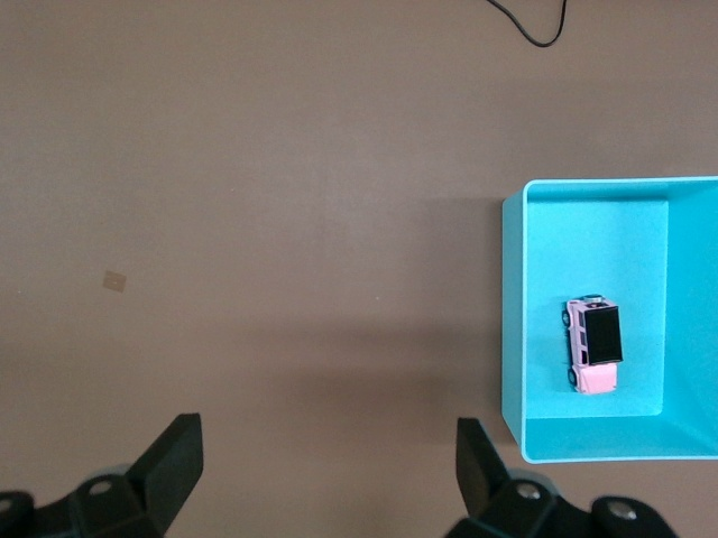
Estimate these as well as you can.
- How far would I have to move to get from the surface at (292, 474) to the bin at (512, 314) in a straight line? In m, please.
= 0.363
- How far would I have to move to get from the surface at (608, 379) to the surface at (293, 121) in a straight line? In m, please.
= 0.515
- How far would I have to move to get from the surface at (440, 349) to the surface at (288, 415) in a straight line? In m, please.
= 0.222
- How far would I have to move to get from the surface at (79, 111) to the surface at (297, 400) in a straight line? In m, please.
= 0.474
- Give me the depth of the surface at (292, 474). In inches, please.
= 23.2
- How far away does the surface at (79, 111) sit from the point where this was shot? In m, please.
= 0.557
